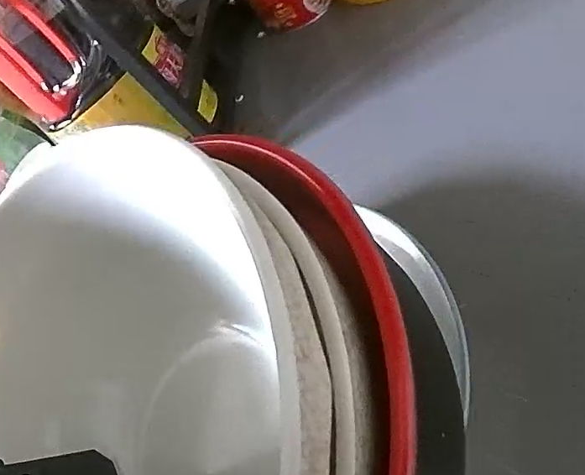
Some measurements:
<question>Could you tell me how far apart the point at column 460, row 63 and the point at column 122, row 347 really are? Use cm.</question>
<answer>27.0 centimetres.</answer>
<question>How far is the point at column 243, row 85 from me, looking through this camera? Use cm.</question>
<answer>47.0 centimetres.</answer>
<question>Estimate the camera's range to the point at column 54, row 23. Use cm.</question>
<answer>34.0 centimetres.</answer>
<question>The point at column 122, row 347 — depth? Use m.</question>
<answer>0.190 metres.</answer>
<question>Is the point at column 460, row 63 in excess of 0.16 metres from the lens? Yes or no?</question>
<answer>Yes.</answer>
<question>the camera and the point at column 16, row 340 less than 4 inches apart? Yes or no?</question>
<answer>No.</answer>
